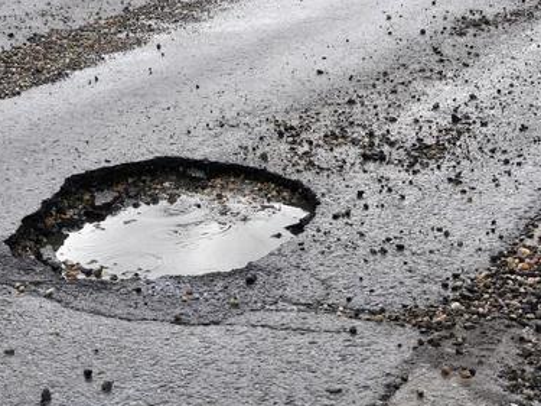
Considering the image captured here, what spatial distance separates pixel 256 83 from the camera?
6.87 metres

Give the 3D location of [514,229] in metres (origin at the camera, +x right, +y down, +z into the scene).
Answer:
(1.00, 0.11, 4.90)

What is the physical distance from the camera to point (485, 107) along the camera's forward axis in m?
6.35

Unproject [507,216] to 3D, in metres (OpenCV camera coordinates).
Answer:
(1.00, 0.05, 5.03)

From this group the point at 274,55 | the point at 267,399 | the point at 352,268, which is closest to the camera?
the point at 267,399

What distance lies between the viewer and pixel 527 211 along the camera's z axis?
506 cm

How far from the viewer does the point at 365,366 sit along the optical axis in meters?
3.87

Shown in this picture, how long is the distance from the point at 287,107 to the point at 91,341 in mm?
2666

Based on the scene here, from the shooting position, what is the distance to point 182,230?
16.4 ft

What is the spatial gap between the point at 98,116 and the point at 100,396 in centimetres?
282

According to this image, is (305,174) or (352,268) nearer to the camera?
(352,268)

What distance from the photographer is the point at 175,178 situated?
18.2 feet

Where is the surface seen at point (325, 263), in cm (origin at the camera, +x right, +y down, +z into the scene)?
(21, 24, 462)

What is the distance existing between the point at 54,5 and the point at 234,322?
15.7 feet

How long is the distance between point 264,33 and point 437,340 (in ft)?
13.6

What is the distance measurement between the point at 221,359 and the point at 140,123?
247 cm

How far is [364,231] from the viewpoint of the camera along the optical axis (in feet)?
16.1

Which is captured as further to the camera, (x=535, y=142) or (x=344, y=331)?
(x=535, y=142)

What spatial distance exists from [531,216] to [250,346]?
1.59 metres

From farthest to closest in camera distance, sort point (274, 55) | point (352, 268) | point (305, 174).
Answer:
point (274, 55)
point (305, 174)
point (352, 268)

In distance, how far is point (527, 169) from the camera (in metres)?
5.52

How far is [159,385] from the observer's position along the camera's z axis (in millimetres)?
3788
